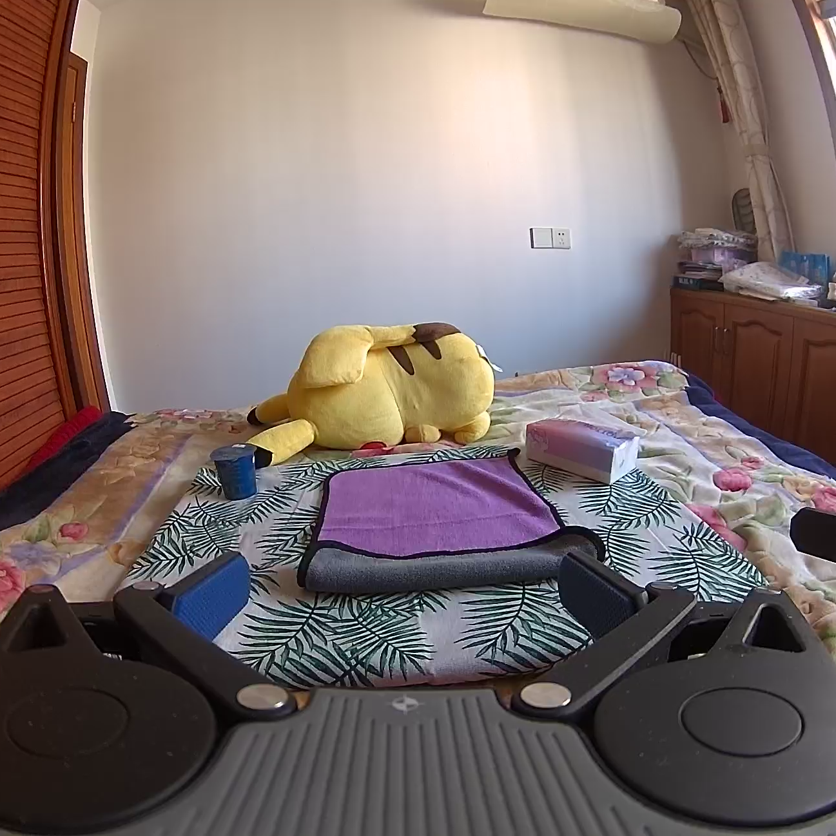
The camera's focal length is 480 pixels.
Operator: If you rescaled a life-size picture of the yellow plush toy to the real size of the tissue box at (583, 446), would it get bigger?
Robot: no
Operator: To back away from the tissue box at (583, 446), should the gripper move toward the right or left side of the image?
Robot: left
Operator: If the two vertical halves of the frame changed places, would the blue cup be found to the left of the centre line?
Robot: no
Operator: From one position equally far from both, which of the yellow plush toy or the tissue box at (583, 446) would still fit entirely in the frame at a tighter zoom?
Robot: the tissue box
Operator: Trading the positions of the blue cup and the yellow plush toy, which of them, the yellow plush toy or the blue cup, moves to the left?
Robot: the yellow plush toy
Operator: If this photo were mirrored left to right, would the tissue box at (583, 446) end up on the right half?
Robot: no
